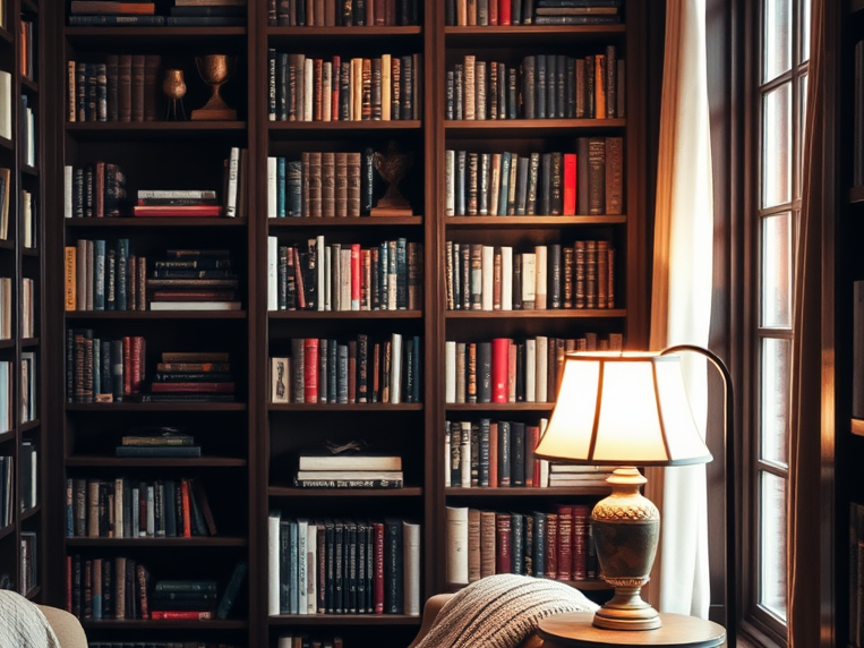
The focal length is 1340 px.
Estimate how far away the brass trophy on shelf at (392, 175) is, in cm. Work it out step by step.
Endpoints: (394, 141), (388, 219)
True size ≈ 26.5 cm
Size in the image = √((394 - 388)² + (219 - 141)²) = 78 px
Distance = focal length · true size / size in the image = 1340 · 26.5 / 78 = 455.3 cm
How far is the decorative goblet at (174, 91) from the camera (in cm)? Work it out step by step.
Endpoints: (174, 67), (174, 120)
True size ≈ 17.8 cm
Size in the image = 120 - 67 = 53 px
Distance = focal length · true size / size in the image = 1340 · 17.8 / 53 = 450.0 cm
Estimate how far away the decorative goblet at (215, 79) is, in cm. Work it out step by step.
Endpoints: (213, 53), (213, 120)
True size ≈ 22.7 cm
Size in the image = 120 - 53 = 67 px
Distance = focal length · true size / size in the image = 1340 · 22.7 / 67 = 454.0 cm
